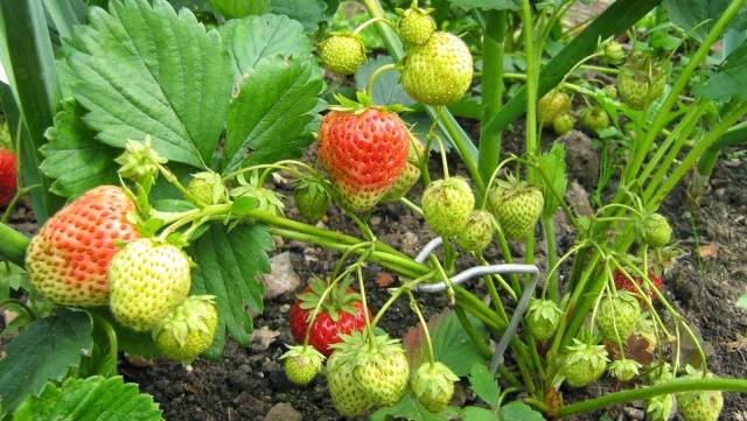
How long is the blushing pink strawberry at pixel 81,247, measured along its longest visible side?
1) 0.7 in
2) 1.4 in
2

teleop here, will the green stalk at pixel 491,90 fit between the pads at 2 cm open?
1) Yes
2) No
1

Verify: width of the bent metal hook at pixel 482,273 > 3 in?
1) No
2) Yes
1

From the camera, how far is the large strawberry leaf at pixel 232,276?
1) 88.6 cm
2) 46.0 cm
2

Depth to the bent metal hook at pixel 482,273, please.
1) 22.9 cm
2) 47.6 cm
2

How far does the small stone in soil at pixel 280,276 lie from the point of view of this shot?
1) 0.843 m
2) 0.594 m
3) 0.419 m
2

